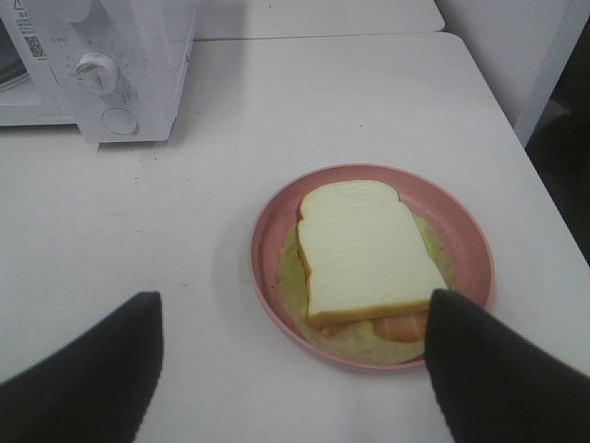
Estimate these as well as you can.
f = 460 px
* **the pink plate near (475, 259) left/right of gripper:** right
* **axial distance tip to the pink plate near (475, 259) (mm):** 260
